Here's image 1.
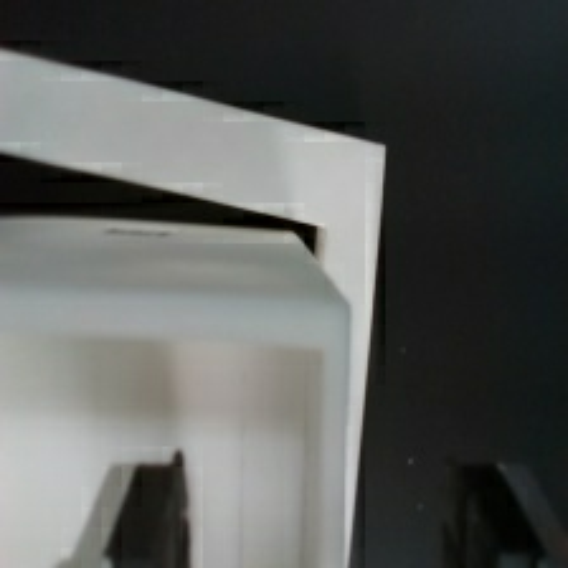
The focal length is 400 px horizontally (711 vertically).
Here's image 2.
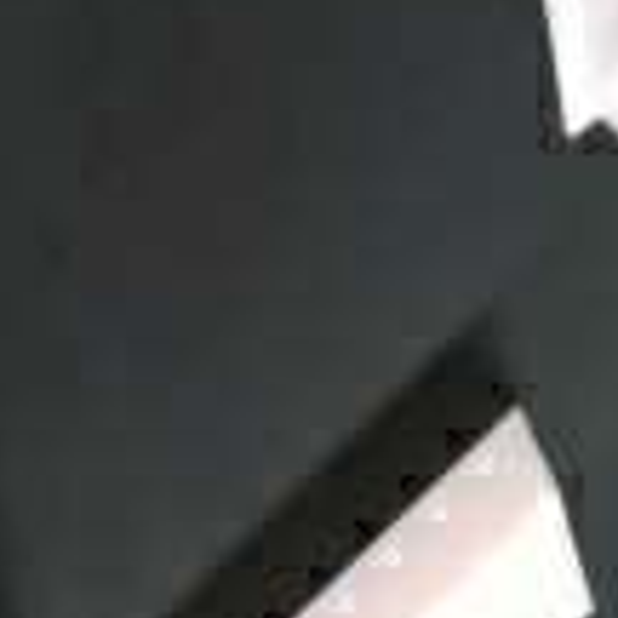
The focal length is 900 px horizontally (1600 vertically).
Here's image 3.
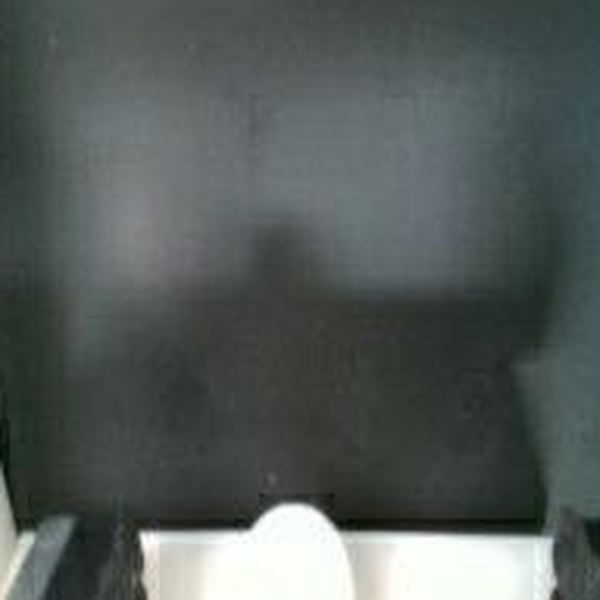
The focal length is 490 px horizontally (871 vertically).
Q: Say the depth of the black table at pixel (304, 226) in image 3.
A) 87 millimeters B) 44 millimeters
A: A)
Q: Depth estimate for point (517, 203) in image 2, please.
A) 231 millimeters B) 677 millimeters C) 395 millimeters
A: A)
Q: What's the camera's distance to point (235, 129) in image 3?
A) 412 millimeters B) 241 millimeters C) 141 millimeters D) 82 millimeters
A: D)
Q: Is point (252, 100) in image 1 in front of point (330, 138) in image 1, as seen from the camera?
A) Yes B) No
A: B)
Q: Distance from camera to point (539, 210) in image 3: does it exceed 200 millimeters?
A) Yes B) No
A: B)
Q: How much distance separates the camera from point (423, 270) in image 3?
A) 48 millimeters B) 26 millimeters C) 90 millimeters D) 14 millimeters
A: C)
